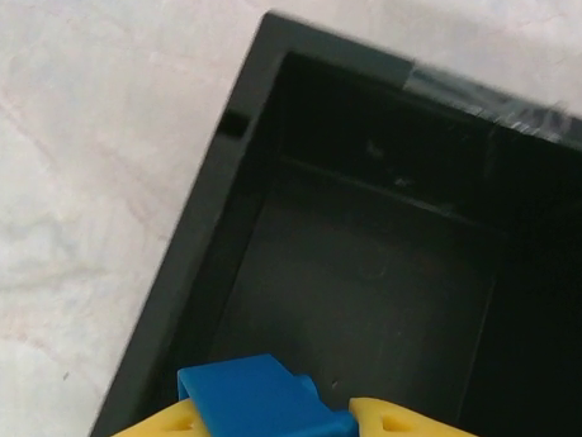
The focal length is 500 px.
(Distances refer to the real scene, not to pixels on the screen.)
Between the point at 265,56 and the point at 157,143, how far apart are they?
90 mm

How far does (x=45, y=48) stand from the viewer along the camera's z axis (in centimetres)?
21.5

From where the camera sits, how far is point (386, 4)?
0.228 m

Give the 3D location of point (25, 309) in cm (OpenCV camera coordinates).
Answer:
(-10.3, 3.5, 18.9)

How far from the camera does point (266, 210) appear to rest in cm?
19.9

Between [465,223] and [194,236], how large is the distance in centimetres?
12.3

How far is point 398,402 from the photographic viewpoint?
0.605ft

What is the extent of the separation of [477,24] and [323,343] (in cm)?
15.8

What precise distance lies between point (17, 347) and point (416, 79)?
0.561ft

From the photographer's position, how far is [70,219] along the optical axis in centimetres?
19.8

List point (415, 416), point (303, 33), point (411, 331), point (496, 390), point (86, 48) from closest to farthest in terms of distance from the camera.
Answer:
point (415, 416), point (303, 33), point (496, 390), point (411, 331), point (86, 48)

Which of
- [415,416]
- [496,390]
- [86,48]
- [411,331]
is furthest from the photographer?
[86,48]

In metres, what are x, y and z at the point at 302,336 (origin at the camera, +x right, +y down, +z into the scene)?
(0.004, 0.045, 0.189)

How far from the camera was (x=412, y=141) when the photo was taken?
15.5 centimetres

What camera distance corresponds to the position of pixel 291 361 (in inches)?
7.33

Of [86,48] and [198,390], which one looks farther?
[86,48]

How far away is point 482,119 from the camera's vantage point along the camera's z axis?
0.133 metres

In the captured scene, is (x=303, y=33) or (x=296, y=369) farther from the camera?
(x=296, y=369)

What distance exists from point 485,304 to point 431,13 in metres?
0.131

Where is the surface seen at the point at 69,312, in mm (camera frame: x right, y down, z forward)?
(-86, 36, 190)

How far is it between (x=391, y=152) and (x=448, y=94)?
1.50 inches

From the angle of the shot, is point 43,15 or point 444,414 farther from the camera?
point 43,15

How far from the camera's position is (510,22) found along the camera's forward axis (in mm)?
229
